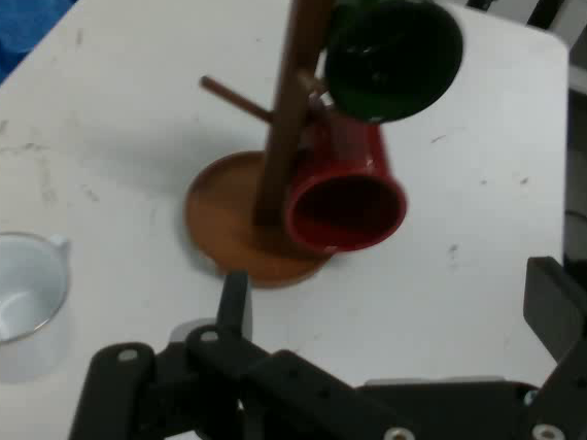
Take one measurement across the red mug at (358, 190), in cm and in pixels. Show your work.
Real span: about 9.0 cm
Edges: (295, 172), (406, 204)
Span in pixels = sqrt((406 - 295)^2 + (204 - 172)^2) = 116 px
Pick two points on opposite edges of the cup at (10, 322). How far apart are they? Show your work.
Real span: about 10.9 cm
Edges: (10, 233), (10, 381)
Span in pixels = 381 - 233 = 148 px
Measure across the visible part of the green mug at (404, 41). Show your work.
Real span: about 8.0 cm
Edges: (327, 41), (462, 41)
Span in pixels = 462 - 327 = 135 px
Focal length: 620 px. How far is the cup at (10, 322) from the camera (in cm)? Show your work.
Distance = focal length * real span / span in pixels = 620 * 10.9 / 148 = 45.7 cm
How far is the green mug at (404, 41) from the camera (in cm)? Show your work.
Distance = focal length * real span / span in pixels = 620 * 8.0 / 135 = 36.7 cm
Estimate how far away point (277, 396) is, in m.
0.110
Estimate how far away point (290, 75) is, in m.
0.416
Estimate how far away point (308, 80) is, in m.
0.405
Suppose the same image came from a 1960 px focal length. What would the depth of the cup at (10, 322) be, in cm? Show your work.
Distance = focal length * real span / span in pixels = 1960 * 10.9 / 148 = 144.4 cm
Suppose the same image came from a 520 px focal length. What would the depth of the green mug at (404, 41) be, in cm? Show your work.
Distance = focal length * real span / span in pixels = 520 * 8.0 / 135 = 30.8 cm
